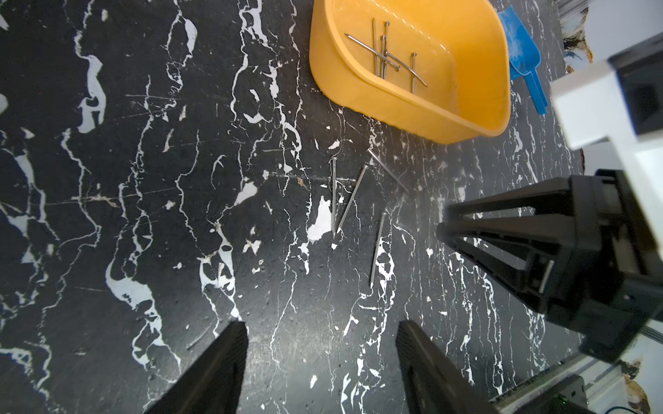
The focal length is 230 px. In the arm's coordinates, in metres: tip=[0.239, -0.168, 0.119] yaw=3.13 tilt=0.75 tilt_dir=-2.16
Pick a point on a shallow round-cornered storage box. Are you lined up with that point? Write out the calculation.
Shallow round-cornered storage box: at (452, 32)
Going straight down, the gripper lands at: (264, 284)
Error right in the image ≈ 0.228 m
Error up in the image ≈ 0.284 m
Image right, in the arm's axes = (cos(yaw), sin(yaw)) = (cos(3.13), sin(3.13)) = (-1.000, 0.012)
Image up, in the arm's axes = (-sin(yaw), cos(yaw)) = (-0.012, -1.000)
Move = error right · image right + error up · image up = 0.228 · (-1.000, 0.012) + 0.284 · (-0.012, -1.000) = (-0.231, -0.281) m
Target = tip + move = (0.239, -0.168) + (-0.231, -0.281) = (0.008, -0.449) m
Distance to move = √((-0.231)² + (-0.281)²) = 0.364 m
Lined up (within 0.02 m)? 0.364 ≥ 0.02, so no
